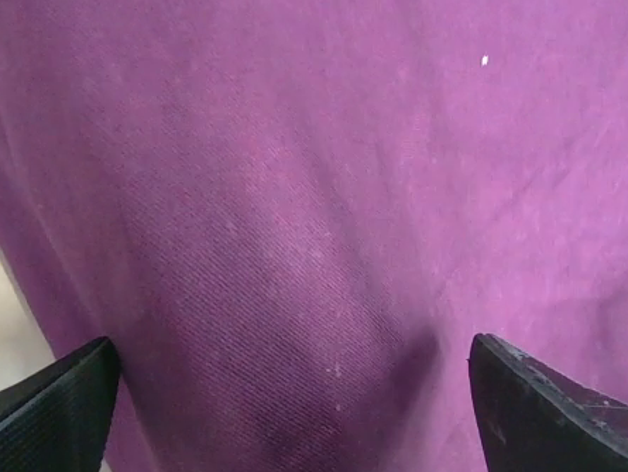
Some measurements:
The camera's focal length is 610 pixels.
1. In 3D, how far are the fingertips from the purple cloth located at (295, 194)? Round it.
approx. 0.04m
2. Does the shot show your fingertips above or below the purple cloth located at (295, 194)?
below
